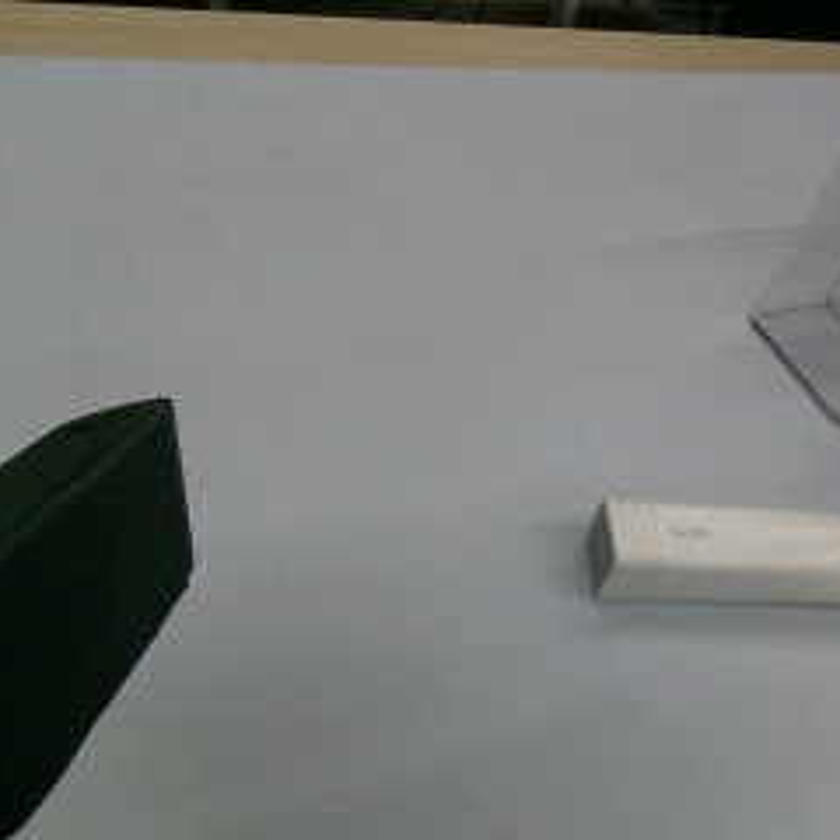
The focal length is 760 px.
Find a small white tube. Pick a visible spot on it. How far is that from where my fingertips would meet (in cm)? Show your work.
Where the fingertips would meet: at (568, 470), depth ~ 11.4 cm
Small white tube: at (677, 551), depth ~ 18.3 cm
Forward = object depth - fingertip depth = 18.3 - 11.4 = 6.9 cm
Right of the fingertips ~ 3.2 cm
Down from the fingertips ~ 2.4 cm
Distance = sqrt(forward**2 + right**2 + down**2) = sqrt(6.9**2 + 3.2**2 + 2.4**2) = 8.0 cm
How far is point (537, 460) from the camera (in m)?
0.220
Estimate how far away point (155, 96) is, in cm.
30.2
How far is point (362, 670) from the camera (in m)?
0.169
